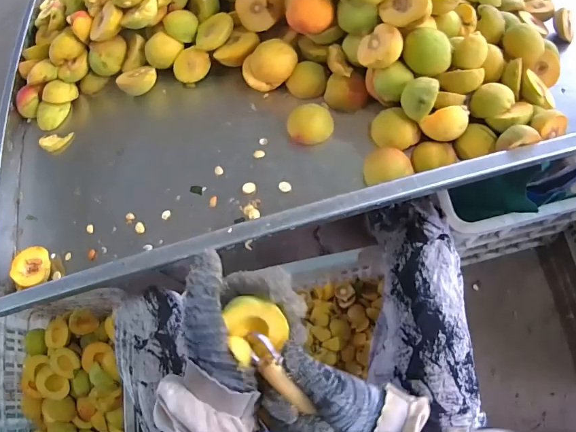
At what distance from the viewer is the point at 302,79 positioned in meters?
0.535

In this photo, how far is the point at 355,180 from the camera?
49.6 cm

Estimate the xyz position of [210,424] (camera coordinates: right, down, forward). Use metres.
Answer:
(-0.060, 0.157, 0.287)

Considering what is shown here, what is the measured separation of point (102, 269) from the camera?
0.437m

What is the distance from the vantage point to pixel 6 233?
51.9 cm

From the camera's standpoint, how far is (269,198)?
19.73 inches

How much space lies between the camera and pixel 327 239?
884 millimetres

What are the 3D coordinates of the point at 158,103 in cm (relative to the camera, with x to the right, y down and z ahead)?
(-19.5, -17.2, 59.8)

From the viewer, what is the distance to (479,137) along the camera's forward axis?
1.517 ft

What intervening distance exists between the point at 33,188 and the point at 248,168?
1.168ft

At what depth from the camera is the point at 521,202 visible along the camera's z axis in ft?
1.881

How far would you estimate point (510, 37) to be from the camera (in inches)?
18.96

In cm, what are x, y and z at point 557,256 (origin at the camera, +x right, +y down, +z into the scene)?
(60.8, 8.5, 80.3)
